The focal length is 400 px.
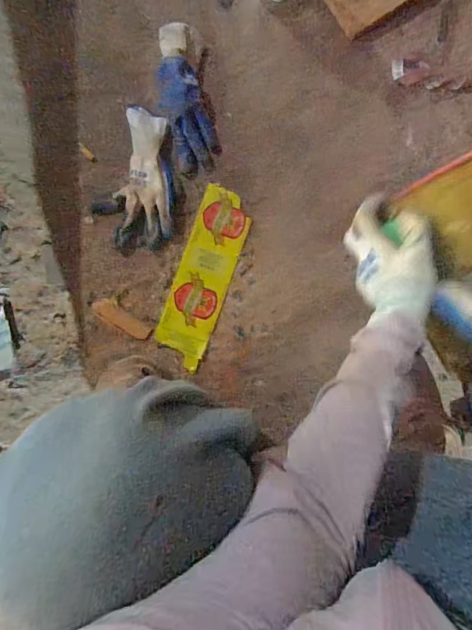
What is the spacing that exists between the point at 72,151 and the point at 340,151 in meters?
0.411

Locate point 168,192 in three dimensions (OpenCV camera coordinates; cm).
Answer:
(-9.8, -18.3, 55.6)

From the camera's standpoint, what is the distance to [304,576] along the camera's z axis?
0.275 m

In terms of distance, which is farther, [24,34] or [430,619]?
[24,34]

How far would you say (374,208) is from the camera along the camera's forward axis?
440mm

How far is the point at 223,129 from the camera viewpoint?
0.571 m

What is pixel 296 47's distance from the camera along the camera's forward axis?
0.561m

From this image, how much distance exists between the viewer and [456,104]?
58.9 centimetres

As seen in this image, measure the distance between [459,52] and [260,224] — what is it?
1.389 feet

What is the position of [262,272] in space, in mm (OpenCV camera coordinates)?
(42, -72, 616)

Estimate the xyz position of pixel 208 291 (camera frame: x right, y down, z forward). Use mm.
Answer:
(-43, -42, 611)

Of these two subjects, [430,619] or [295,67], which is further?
[295,67]

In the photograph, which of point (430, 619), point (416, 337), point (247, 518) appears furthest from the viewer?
point (416, 337)

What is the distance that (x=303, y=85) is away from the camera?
576mm

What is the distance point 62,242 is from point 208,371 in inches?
11.42

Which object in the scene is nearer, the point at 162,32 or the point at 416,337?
the point at 416,337

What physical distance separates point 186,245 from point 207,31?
1.072 feet

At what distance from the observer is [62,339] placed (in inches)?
23.58

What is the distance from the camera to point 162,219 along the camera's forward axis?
56.6 centimetres

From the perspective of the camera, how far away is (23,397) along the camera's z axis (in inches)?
23.53

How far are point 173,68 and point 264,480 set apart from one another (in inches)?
20.06

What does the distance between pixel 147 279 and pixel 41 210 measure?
184 mm

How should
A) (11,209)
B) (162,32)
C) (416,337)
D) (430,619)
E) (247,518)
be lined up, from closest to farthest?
(430,619)
(247,518)
(416,337)
(162,32)
(11,209)
